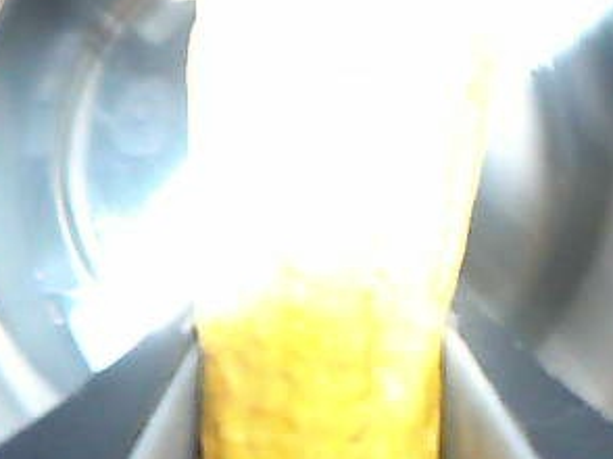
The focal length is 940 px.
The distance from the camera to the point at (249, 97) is 11 cm.
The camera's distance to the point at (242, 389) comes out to 11 cm.
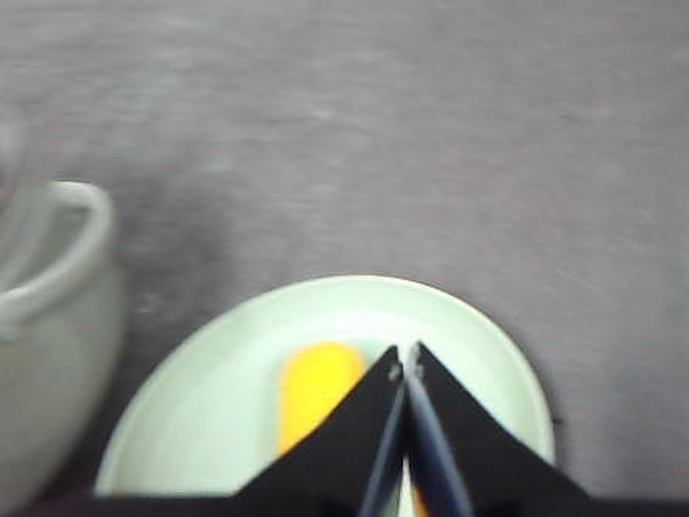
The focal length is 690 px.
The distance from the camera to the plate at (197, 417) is 36 cm.
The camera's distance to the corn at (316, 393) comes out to 32 cm.
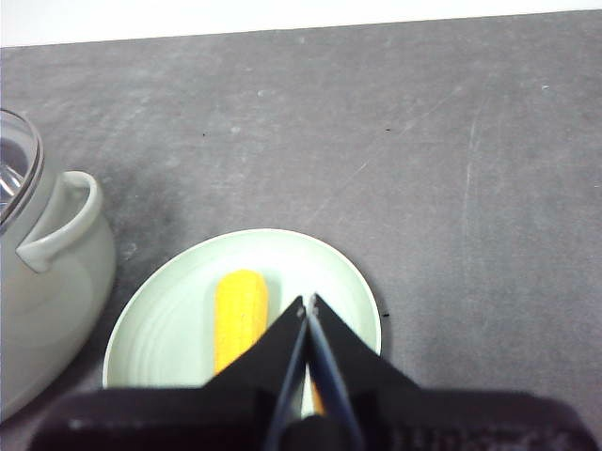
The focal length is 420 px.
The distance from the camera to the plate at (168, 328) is 34 cm.
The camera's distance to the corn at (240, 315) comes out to 30 cm.
